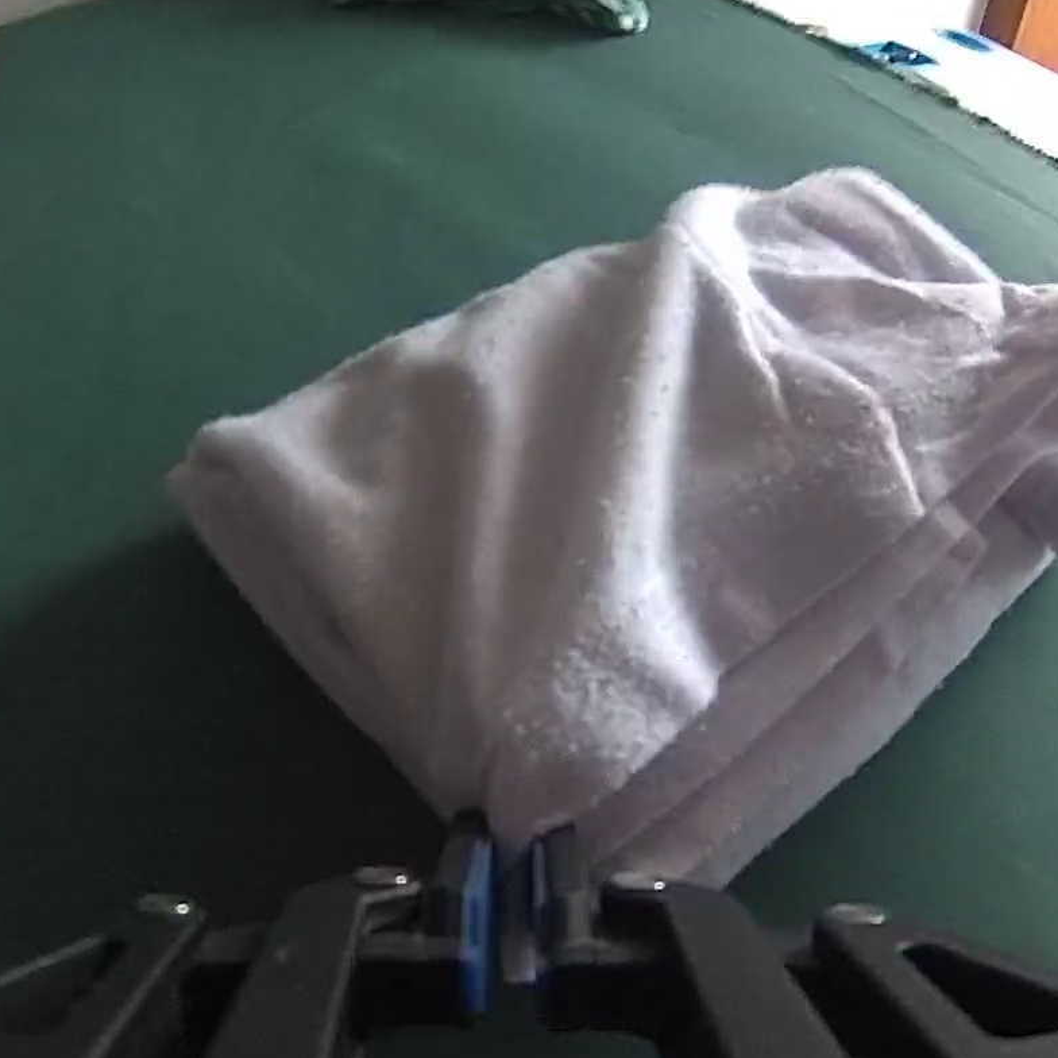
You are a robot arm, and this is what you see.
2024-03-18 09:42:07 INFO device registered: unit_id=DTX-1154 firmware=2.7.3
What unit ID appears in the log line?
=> DTX-1154
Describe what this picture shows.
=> A dark gripper is at the edge of a folded, whitish cloth lying on a dark green surface, with a few partly visible items in the background.
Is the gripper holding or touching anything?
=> Yes, it has a corner of the pale cloth between its jaws.
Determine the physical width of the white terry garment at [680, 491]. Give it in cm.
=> I'd put it at 12.6 cm.
